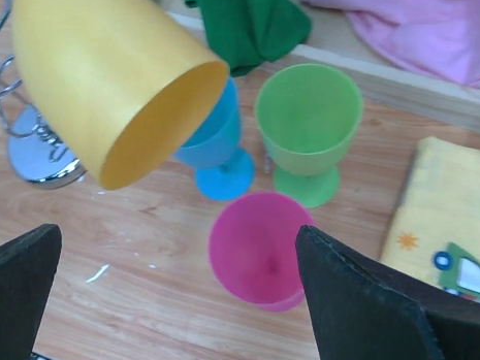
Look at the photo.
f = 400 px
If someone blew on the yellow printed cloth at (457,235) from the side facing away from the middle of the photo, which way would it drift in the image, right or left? Left
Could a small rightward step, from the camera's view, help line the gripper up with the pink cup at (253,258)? Yes
